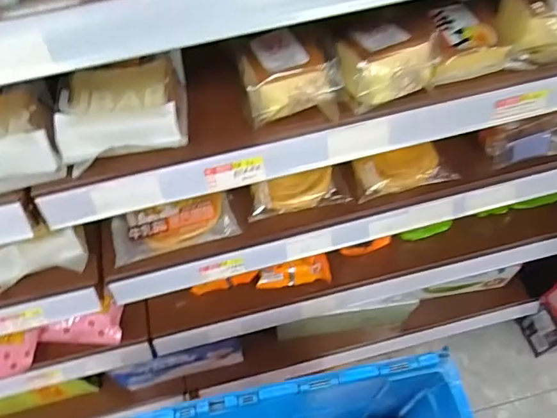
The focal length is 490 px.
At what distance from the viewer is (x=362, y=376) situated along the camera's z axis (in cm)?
59.5

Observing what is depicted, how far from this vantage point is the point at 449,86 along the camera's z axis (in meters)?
0.55

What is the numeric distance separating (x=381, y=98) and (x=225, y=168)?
18.5cm

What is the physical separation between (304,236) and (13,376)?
0.60 metres

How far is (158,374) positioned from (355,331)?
49.0cm

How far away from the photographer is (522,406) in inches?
52.47

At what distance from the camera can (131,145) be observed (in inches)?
19.47

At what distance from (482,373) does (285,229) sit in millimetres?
954

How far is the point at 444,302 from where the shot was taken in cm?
123.9

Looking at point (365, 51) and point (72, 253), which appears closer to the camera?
point (365, 51)

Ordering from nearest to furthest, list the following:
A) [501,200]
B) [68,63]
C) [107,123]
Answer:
[68,63]
[107,123]
[501,200]

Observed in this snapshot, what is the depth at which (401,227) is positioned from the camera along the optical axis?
77.9cm

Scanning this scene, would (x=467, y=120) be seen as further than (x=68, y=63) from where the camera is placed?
Yes

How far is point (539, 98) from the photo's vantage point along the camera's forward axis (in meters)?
0.56

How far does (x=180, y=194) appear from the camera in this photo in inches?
21.08

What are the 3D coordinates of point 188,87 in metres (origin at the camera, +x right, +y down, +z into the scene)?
(-0.106, -0.143, 0.575)

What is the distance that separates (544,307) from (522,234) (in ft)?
1.00

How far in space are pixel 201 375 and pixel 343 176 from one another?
2.272 feet

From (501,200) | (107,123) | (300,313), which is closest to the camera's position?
(107,123)

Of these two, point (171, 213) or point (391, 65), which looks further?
point (171, 213)

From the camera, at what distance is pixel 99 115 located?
1.621ft

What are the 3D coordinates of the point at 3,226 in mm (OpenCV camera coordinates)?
(-283, 18, 503)

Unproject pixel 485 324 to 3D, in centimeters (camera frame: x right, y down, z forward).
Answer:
(56.1, 31.3, 132.3)
